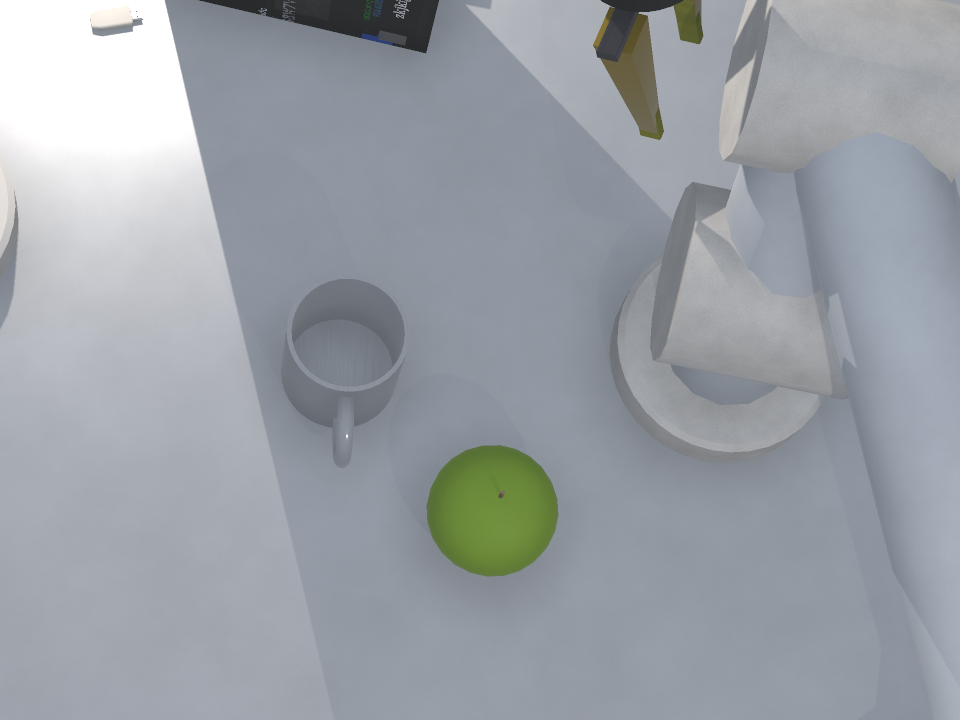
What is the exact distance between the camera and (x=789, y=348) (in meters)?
1.258

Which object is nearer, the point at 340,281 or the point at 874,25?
the point at 874,25

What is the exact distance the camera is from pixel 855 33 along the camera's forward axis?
44.93 inches

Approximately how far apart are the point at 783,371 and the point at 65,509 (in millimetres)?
449

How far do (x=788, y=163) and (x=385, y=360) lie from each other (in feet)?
1.105

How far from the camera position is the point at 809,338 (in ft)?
4.112

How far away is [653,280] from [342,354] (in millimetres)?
206

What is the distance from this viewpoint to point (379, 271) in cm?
141.8

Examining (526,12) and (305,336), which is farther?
(526,12)

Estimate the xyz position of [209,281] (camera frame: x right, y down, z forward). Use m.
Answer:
(-0.174, -0.051, 1.402)

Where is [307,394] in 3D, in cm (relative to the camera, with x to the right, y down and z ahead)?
(-10.6, 2.1, 133.7)

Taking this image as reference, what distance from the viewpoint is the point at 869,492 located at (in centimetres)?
141.7

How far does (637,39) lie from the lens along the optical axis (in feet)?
3.686

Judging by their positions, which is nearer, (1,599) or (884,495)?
(884,495)

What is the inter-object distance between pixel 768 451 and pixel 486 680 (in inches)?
9.33

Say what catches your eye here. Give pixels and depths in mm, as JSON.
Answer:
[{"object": "plug", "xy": [114, 18], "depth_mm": 1440}]

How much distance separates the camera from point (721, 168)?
1471 mm

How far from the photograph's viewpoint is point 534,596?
1.368 meters
